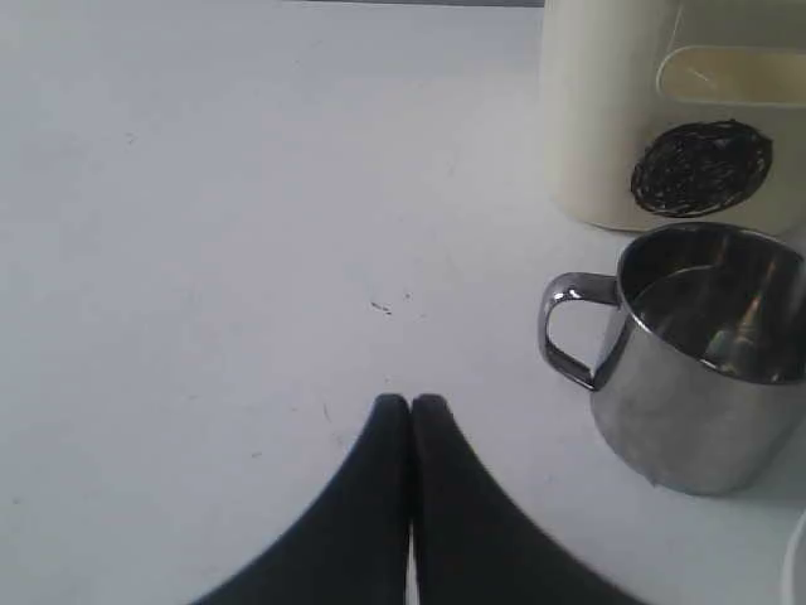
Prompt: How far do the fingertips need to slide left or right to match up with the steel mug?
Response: right: 3.7 in

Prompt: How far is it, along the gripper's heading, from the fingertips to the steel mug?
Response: 3.1 in

